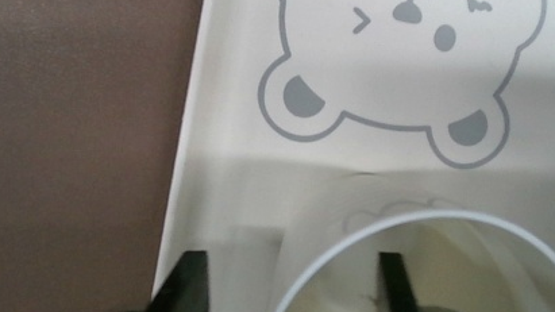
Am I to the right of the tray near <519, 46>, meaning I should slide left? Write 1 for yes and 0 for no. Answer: 0
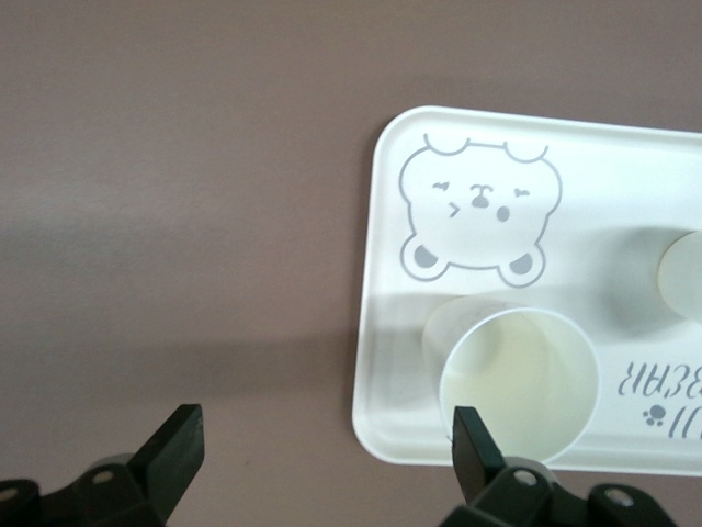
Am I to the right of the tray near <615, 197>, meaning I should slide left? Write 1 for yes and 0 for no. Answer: 0
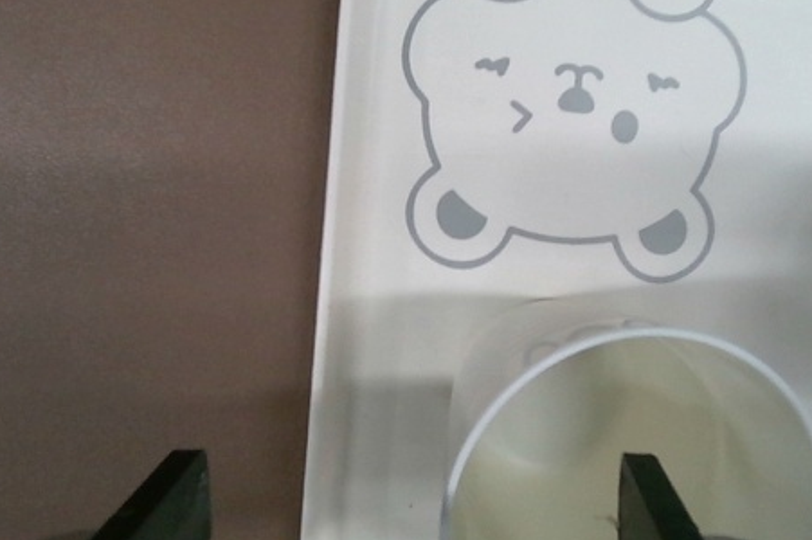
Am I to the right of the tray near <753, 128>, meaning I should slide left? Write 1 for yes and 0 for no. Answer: 0
